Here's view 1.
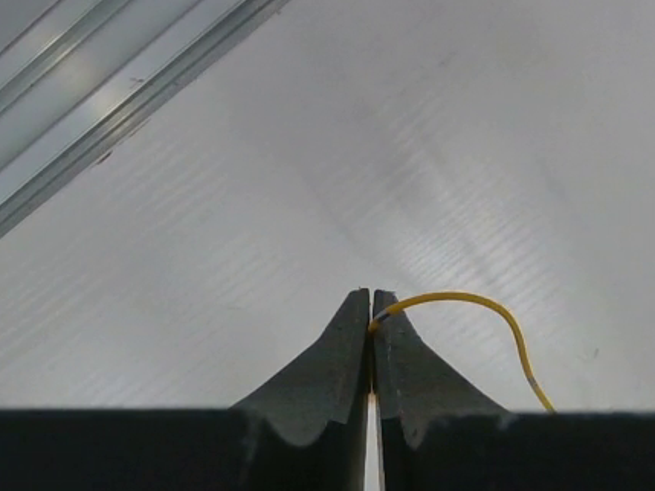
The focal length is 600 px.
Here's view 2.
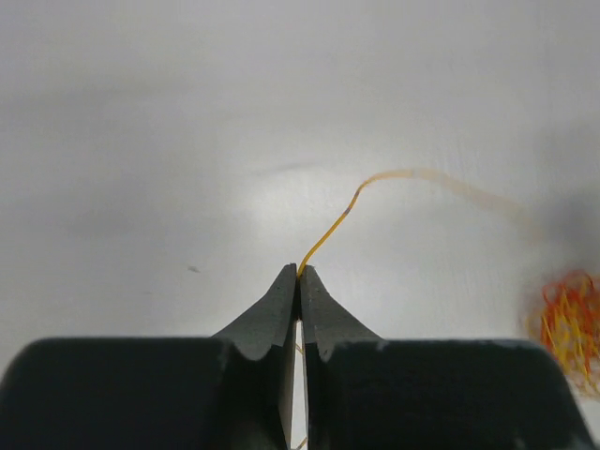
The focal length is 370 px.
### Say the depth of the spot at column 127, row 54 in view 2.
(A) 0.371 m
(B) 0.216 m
(B)

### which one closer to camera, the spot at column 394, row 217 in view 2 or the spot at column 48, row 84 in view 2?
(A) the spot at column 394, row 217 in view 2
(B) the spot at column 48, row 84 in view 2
(B)

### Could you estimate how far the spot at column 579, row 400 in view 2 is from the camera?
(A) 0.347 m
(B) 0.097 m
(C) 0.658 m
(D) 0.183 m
(A)

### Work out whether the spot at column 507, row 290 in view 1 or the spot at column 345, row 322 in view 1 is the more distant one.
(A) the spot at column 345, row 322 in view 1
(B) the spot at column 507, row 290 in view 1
(B)

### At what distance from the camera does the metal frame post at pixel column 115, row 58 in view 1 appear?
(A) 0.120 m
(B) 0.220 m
(B)

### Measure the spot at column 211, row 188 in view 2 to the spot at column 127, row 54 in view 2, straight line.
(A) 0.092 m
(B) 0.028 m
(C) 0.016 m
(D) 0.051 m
(A)

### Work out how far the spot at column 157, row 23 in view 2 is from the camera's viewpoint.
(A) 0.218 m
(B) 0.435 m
(A)

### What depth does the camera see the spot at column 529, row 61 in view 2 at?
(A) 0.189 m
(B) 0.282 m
(B)

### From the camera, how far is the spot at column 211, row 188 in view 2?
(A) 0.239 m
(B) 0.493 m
(A)

